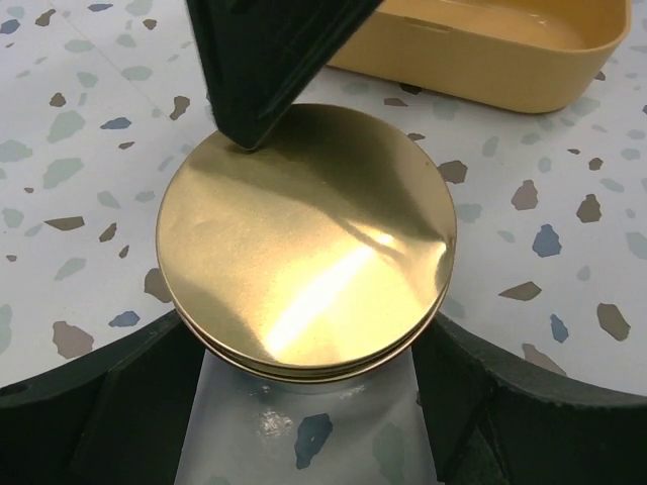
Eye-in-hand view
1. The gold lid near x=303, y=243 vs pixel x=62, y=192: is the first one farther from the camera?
no
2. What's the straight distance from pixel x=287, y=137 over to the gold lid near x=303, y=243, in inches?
1.4 in
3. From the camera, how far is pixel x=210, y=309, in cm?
About 9.5 cm.
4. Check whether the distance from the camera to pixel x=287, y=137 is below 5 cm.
no
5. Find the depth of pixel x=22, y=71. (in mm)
Close to 235 mm.
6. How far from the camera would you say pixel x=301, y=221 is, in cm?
That's 10.5 cm.
